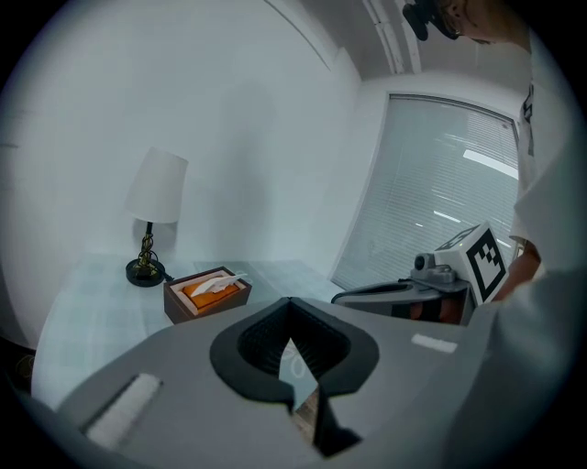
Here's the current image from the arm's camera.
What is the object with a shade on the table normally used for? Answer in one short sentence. It is used to light up a room or table.
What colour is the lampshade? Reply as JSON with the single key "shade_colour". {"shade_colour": "white"}
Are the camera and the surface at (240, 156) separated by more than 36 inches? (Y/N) N
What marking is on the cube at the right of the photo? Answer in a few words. A black and white square marker
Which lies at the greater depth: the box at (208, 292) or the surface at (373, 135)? The farther one is the surface at (373, 135).
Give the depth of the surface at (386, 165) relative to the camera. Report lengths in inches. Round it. It's about 31 inches away.
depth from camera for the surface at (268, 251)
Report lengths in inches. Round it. Close to 32 inches.
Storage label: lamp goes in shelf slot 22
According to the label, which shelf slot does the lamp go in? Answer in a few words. Slot 22
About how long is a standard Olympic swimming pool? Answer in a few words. 50 metres
